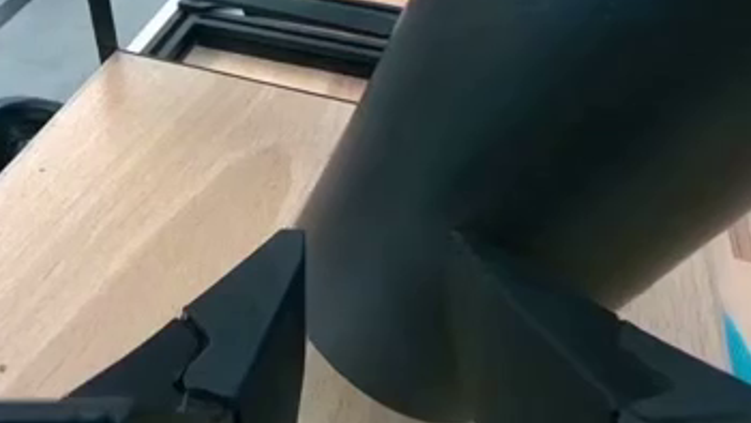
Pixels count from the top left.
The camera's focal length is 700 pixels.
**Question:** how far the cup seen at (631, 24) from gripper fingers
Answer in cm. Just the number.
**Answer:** 5.1

